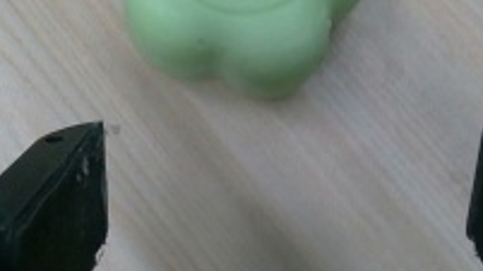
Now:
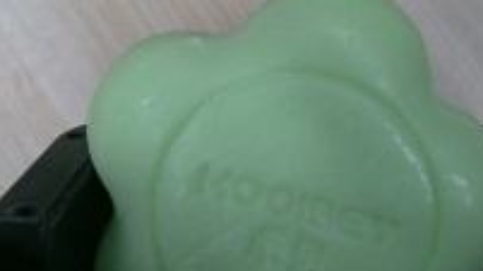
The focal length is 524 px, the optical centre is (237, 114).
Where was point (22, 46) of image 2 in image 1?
out of view
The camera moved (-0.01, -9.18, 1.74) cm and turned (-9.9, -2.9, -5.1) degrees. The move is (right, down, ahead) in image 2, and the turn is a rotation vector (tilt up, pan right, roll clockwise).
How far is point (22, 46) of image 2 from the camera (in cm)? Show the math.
Match in image 1: out of view, so can't triangulate
Depth ≈ 13.3 cm
